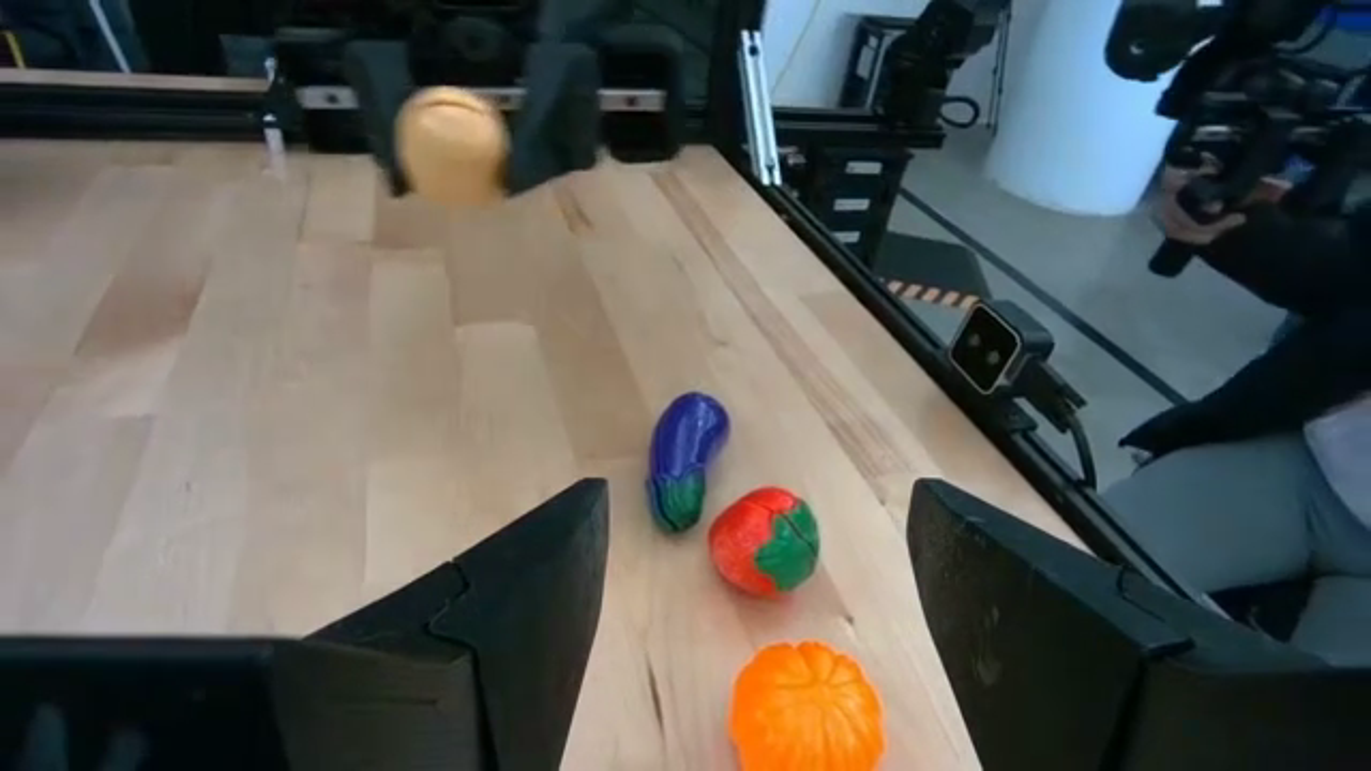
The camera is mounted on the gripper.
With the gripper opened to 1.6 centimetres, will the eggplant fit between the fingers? no
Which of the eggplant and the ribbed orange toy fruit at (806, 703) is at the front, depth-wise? ribbed orange toy fruit
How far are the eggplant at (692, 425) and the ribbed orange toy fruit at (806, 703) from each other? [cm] 14.0
